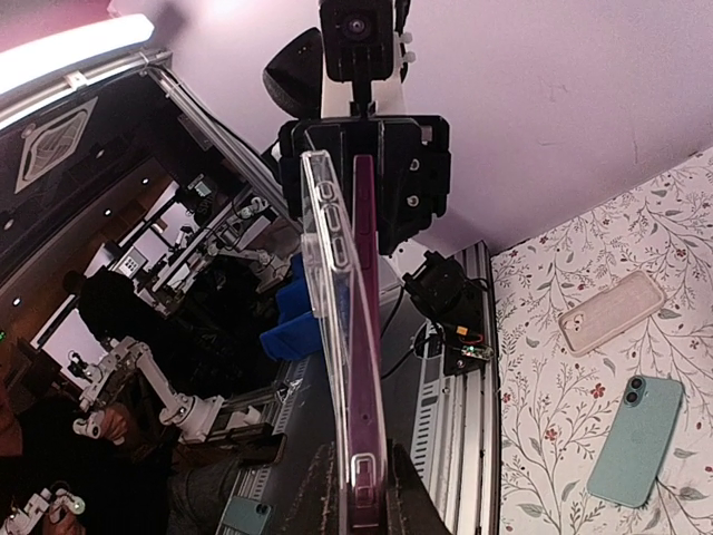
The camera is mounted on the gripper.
The estimated depth of the phone near (365, 367) from the camera is 91 millimeters.
Out of pixel (263, 44) and pixel (235, 216), the one further from the camera is pixel (235, 216).
From the lens, pixel (60, 186) is about 3581 millimeters away.
